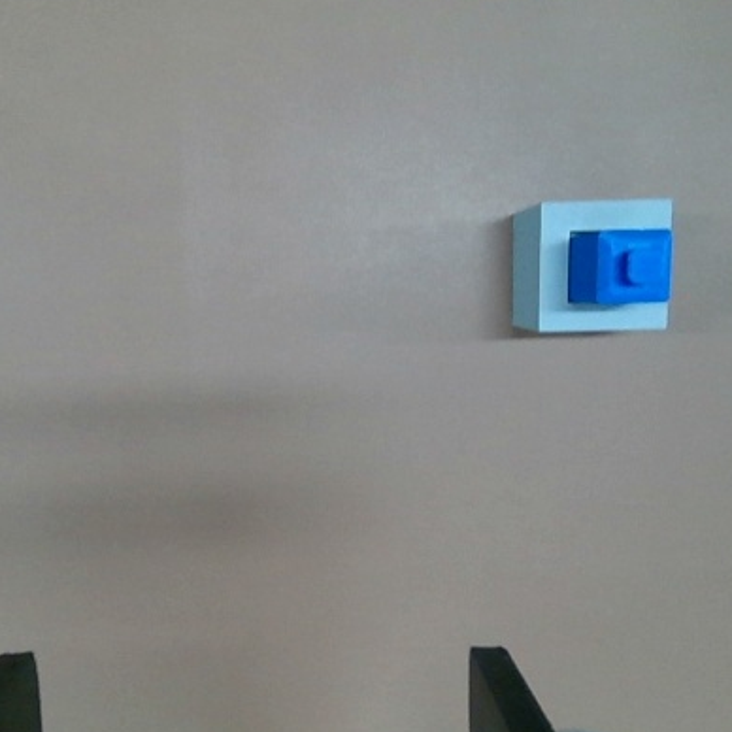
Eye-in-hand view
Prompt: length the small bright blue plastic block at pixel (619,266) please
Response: About 68 mm

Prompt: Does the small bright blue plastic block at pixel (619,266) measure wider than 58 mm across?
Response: No

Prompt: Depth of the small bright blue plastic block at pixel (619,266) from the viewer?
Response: About 453 mm

